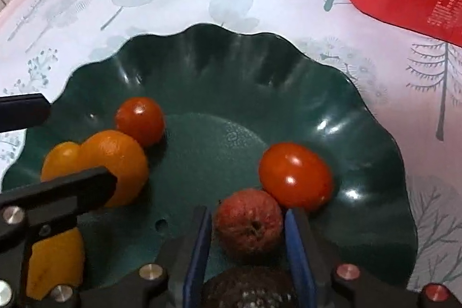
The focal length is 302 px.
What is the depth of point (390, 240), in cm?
11.9
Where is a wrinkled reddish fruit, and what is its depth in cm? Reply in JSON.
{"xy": [249, 227], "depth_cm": 12.1}
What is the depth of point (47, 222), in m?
0.076
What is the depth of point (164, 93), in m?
0.182
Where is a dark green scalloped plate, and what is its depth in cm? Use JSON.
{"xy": [227, 64], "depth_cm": 17.5}
